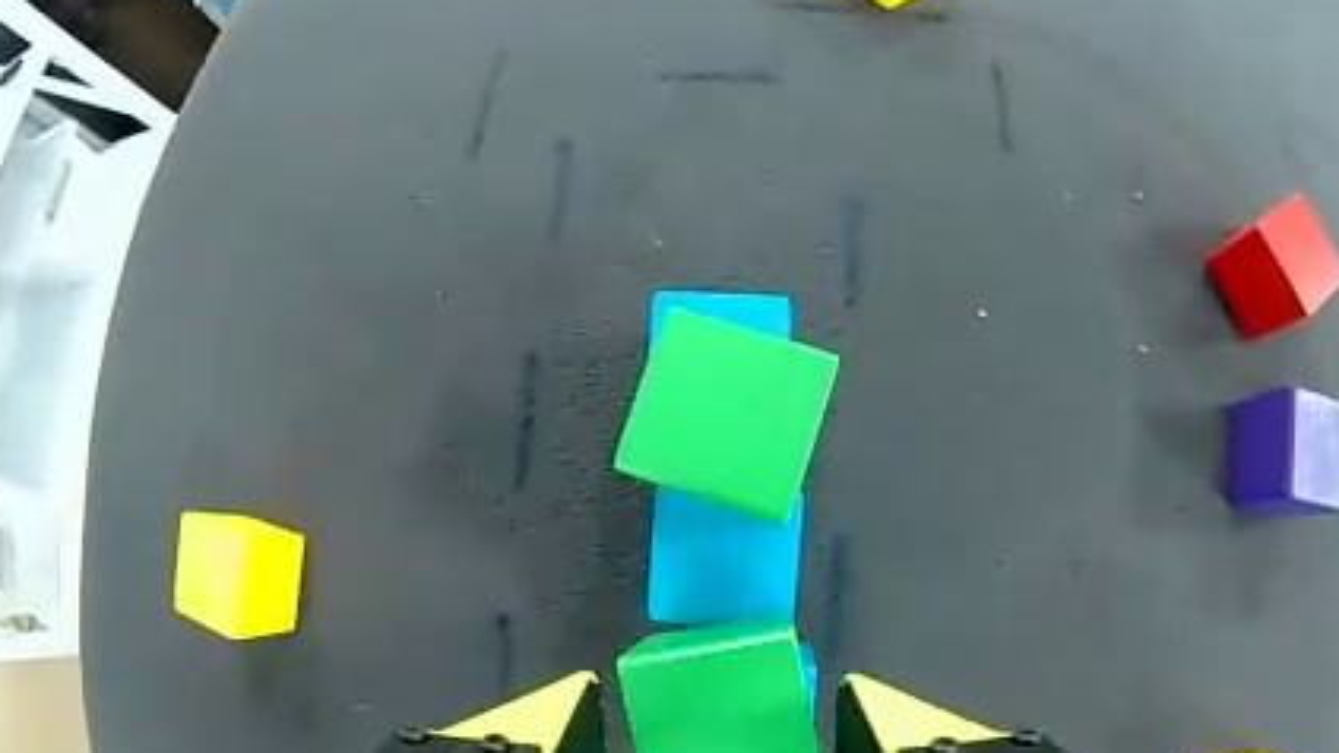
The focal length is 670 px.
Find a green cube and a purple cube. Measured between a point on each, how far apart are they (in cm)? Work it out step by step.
Green cube: at (732, 400), depth ≈ 10.8 cm
Purple cube: at (1289, 431), depth ≈ 12.6 cm
Offset across the image ≈ 14.6 cm
Depth offset = 12.6 − 10.8 = 1.8 cm
Total distance = √(offset across the image² + depth offset²) = √(14.6² + 1.8²) = 14.7 cm
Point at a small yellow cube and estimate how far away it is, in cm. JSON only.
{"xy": [232, 561], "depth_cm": 14.4}
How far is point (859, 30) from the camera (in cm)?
18.2
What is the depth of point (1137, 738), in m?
0.145
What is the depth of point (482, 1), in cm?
19.7
